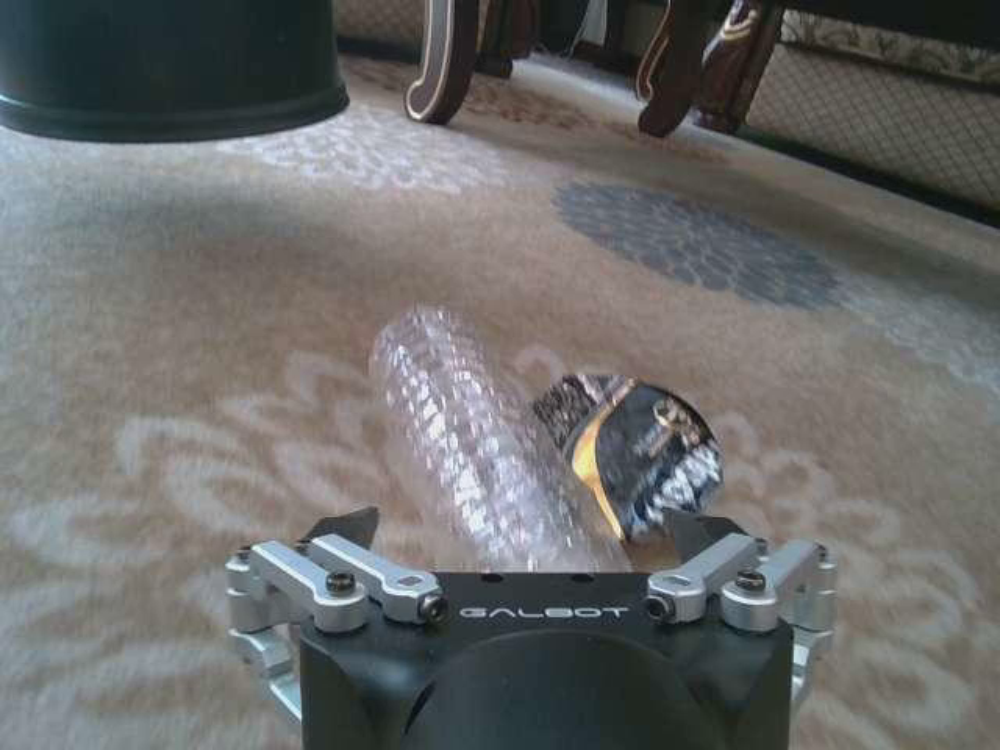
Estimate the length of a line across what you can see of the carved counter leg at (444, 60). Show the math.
Actual size: about 7.9 cm
Edge pixels: (423, 55), (473, 67)
Apparent size = sqrt((473 - 423)^2 + (67 - 55)^2) = 51 px
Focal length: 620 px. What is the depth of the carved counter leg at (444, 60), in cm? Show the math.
Distance from the camera = focal length * actual size / apparent size = 620 * 7.9 / 51 = 96.0 cm
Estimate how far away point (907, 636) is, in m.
0.273
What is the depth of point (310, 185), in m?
0.607
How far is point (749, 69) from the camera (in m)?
1.663
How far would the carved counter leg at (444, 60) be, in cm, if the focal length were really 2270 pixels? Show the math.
Distance from the camera = focal length * actual size / apparent size = 2270 * 7.9 / 51 = 351.6 cm
